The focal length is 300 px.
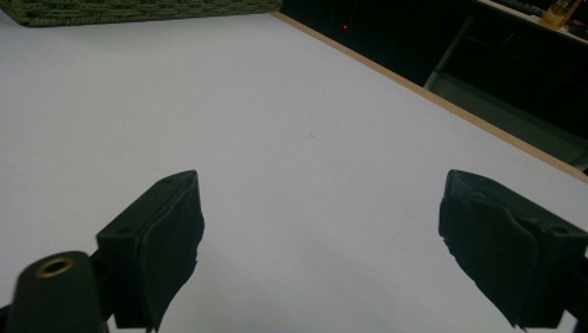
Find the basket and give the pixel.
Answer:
[131,11]

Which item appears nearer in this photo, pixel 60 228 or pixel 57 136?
pixel 60 228

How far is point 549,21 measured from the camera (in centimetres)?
97.1

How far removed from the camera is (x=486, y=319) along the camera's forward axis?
180 millimetres

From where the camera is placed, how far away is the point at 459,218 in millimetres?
83

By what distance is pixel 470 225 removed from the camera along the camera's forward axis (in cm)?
7.9

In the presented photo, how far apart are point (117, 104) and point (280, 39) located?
0.896ft

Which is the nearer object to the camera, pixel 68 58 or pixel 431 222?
pixel 431 222

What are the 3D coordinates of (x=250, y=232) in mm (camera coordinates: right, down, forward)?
(-26, 39, 179)

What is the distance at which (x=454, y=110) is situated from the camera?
47.2 cm

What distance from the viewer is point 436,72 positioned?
1560 mm

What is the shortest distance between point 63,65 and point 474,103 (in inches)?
68.14

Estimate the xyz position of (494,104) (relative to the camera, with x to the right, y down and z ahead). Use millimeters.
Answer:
(1006, -308, 1499)

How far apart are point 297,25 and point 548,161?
16.88 inches

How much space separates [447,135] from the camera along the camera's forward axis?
1.154 feet

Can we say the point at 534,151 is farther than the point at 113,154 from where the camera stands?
Yes

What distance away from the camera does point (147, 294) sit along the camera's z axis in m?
0.06

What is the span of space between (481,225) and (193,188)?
0.08 m
